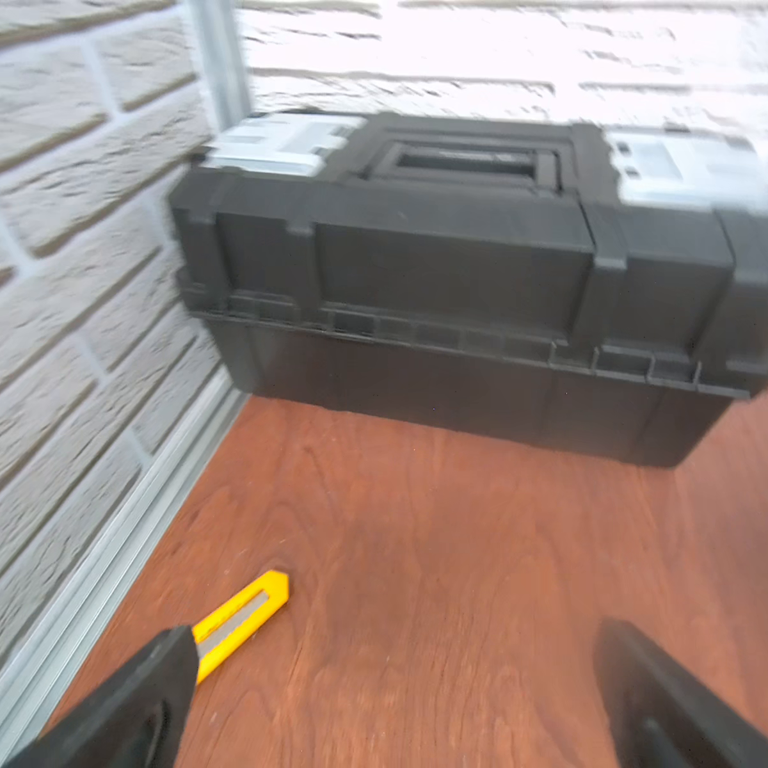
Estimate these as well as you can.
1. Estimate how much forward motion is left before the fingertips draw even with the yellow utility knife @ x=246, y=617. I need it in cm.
Ignoring sideways offset, the yellow utility knife @ x=246, y=617 is ahead of the fingertips along the gripper's axis by 12.6 cm.
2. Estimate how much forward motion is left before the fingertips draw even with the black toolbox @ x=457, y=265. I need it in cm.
Ignoring sideways offset, the black toolbox @ x=457, y=265 is ahead of the fingertips along the gripper's axis by 21.2 cm.
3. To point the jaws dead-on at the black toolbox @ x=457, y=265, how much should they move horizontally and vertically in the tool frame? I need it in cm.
The in-plane displacement from the gripper axis to the black toolbox @ x=457, y=265 amounts to 3.7 cm to the right and 3.4 cm up.
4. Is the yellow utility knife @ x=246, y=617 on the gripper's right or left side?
In the photo, the yellow utility knife @ x=246, y=617 is found to the left of the gripper.
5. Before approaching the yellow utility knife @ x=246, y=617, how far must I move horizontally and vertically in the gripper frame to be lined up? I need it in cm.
Aligning the claw with the yellow utility knife @ x=246, y=617 in the gripper's own frame takes 9.9 cm to the left and 15.9 cm down.
